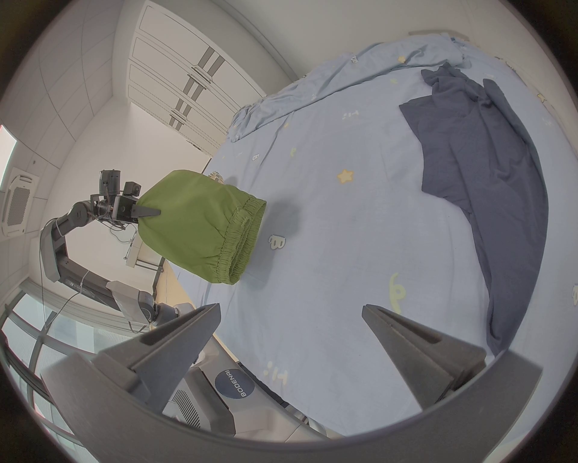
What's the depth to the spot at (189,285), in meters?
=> Its depth is about 0.526m.
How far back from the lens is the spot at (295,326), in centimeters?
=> The camera is 23.7cm from the spot at (295,326).
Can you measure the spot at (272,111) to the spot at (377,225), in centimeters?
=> Approximately 83.1cm.
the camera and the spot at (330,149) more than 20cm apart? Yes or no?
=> yes
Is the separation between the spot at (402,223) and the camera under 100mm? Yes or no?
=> no
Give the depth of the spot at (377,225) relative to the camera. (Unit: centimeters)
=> It's roughly 22.4cm from the lens.
